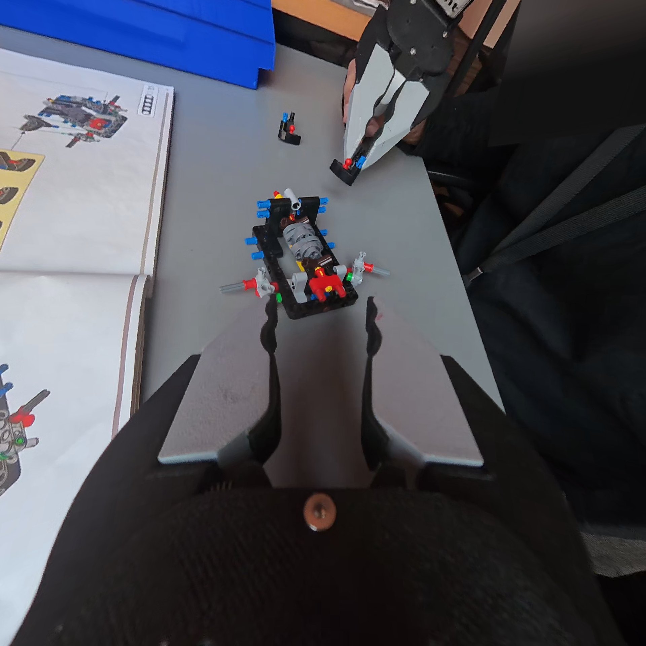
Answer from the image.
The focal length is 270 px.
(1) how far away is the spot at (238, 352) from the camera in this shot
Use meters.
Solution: ~0.094 meters.
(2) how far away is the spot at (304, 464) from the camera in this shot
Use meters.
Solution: ~0.149 meters.
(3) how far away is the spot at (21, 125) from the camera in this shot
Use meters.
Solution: ~0.210 meters.
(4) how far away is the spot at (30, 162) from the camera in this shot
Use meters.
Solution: ~0.194 meters.
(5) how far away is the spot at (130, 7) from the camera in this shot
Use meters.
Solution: ~0.271 meters.
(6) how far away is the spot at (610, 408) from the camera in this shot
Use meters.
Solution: ~0.222 meters.
